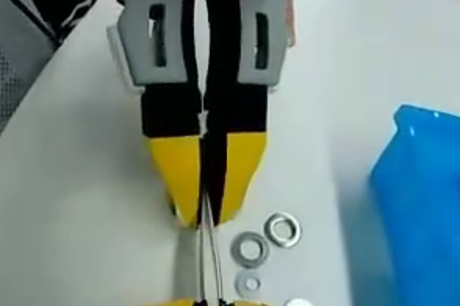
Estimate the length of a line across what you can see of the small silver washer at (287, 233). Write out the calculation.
Physical size ≈ 2.0 cm
Opposite edges: (270, 217), (297, 243)
Apparent size = √((297 − 270)² + (243 − 217)²) = 37 px
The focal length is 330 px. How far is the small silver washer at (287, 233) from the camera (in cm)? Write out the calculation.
Distance from the camera = focal length × physical size ÷ apparent size = 330 × 2.0 ÷ 37 = 17.8 cm
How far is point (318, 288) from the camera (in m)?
0.149
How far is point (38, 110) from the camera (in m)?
0.200
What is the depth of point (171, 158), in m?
0.140
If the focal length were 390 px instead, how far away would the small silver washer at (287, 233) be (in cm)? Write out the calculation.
Distance from the camera = focal length × physical size ÷ apparent size = 390 × 2.0 ÷ 37 = 21.1 cm
